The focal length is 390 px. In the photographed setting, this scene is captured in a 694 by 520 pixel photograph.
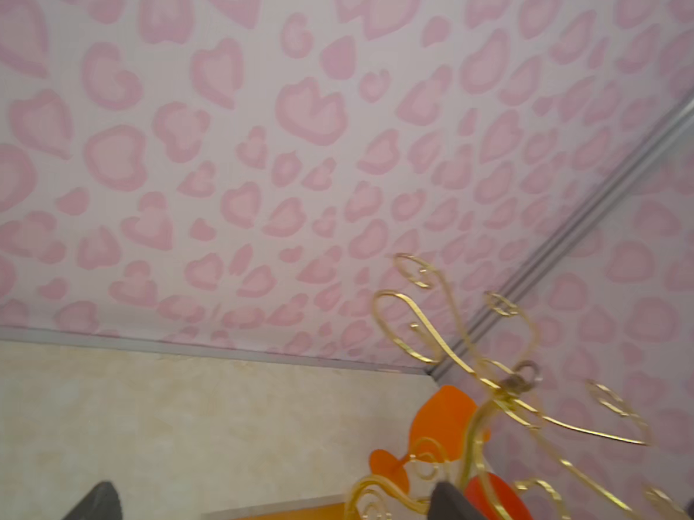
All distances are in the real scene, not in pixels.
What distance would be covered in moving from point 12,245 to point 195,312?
0.252 metres

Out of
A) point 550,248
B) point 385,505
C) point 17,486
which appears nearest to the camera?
point 17,486

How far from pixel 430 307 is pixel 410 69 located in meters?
0.459

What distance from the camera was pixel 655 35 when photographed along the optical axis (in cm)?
66.8

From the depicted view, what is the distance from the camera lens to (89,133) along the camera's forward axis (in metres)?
0.370

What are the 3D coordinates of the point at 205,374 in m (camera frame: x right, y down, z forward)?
(-0.215, 0.162, 0.556)

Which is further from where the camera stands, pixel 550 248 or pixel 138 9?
pixel 550 248

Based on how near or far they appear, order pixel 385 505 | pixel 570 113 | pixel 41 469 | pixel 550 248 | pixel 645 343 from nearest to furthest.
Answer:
pixel 41 469
pixel 385 505
pixel 570 113
pixel 645 343
pixel 550 248

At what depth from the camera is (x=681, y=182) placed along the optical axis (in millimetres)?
779

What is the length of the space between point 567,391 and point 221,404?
0.656 m

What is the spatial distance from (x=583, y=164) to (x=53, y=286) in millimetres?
853

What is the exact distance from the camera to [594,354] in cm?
81.0

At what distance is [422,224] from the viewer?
68.8 cm

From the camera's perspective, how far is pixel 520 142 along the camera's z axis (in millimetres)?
679

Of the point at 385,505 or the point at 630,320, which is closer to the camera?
the point at 385,505

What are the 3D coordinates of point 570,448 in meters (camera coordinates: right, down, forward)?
(0.399, 0.329, 0.804)

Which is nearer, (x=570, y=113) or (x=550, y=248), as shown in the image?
(x=570, y=113)

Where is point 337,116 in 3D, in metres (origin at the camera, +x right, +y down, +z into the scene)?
(-0.017, -0.165, 0.504)

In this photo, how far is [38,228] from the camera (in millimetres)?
392

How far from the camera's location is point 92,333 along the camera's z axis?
50.1 centimetres

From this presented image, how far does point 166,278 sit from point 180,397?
0.155 meters

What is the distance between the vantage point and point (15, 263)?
1.312 ft

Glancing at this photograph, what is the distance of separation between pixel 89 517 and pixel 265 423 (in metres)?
0.524
